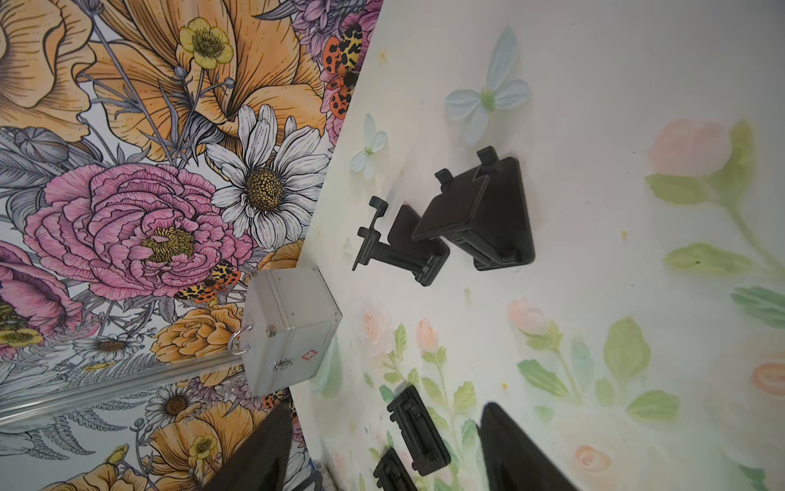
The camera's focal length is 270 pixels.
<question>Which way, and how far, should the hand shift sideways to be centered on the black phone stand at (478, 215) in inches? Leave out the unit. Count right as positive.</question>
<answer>3.1</answer>
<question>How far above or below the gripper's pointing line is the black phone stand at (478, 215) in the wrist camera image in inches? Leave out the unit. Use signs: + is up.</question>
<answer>0.4</answer>
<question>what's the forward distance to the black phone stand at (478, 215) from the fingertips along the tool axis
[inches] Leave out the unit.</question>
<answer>6.5</answer>
